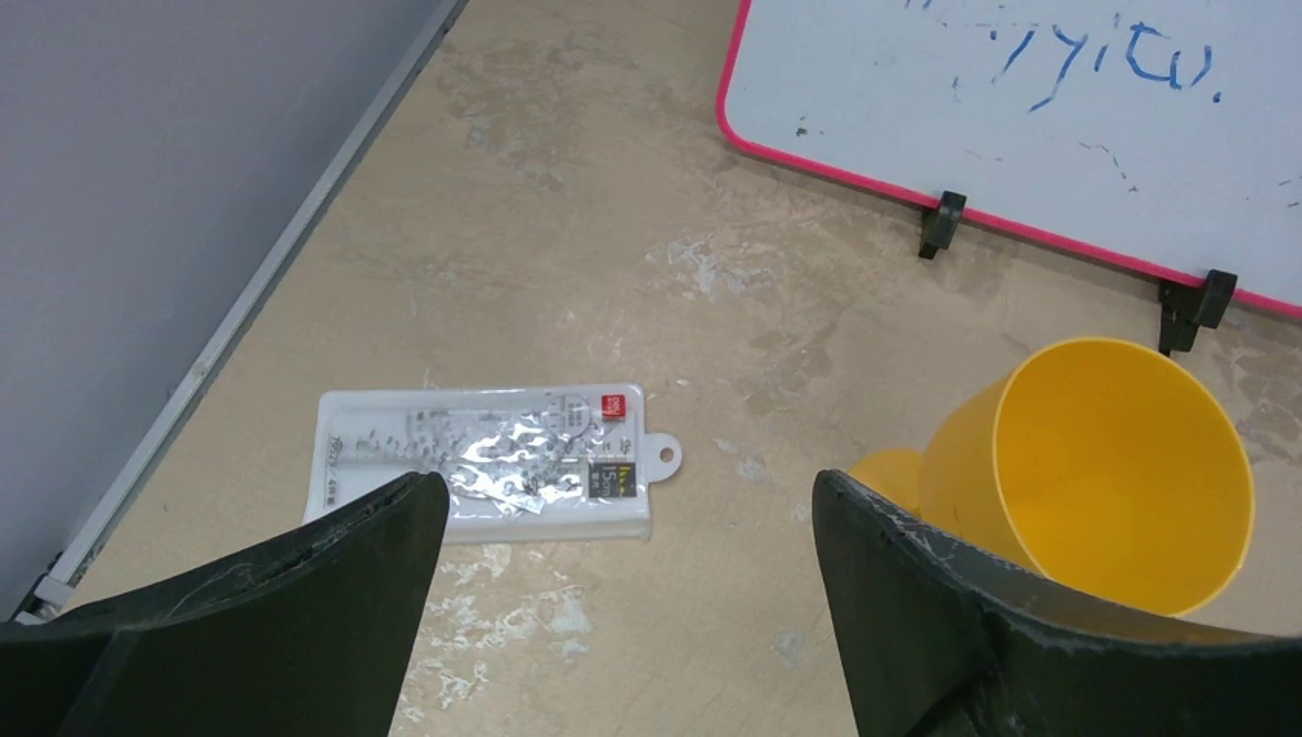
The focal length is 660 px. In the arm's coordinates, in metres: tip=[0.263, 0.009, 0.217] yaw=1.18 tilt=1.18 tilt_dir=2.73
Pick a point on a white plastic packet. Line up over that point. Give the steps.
White plastic packet: at (484, 461)
Spot straight below the gripper: (625, 558)
Error right in the image ≈ -0.075 m
Error up in the image ≈ 0.048 m
Image right, in the arm's axes = (cos(yaw), sin(yaw)) = (cos(1.18), sin(1.18)) = (0.381, 0.925)
Image up, in the arm's axes = (-sin(yaw), cos(yaw)) = (-0.925, 0.381)
Move = error right × image right + error up × image up = -0.075 × (0.381, 0.925) + 0.048 × (-0.925, 0.381) = (-0.073, -0.051) m
Goal = tip + move = (0.263, 0.009) + (-0.073, -0.051) = (0.190, -0.042) m
Length of the move = √((-0.073)² + (-0.051)²) = 0.089 m
Lined up before moving (within 0.02 m)? 0.089 ≥ 0.02, so no
